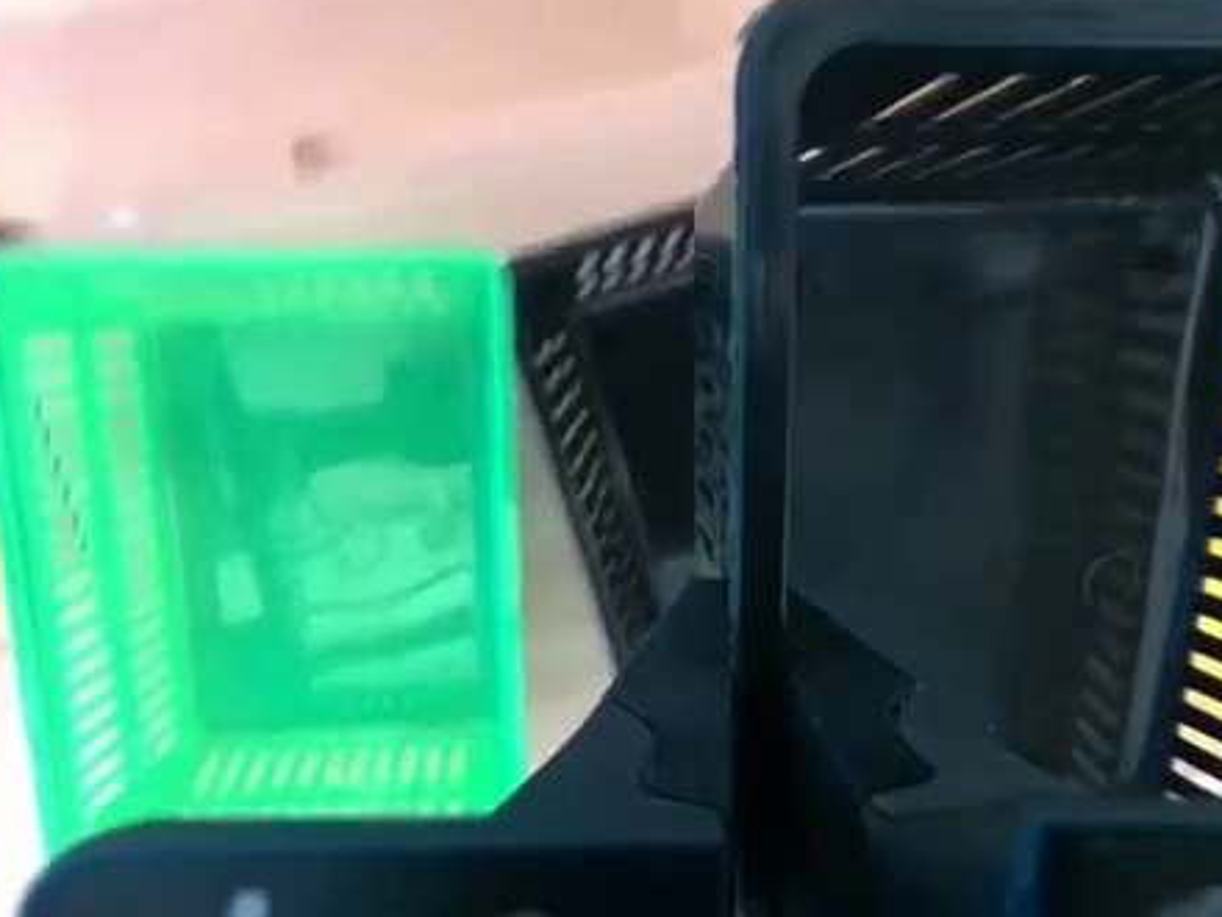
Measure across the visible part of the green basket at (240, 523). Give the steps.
True size ~ 11.5 cm
Opposite edges: (0, 556), (513, 503)
Apparent size = sqrt((513 - 0)**2 + (556 - 503)**2) = 516 px
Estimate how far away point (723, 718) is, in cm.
7.0
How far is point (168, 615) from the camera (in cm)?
26.1
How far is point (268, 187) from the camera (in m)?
0.270
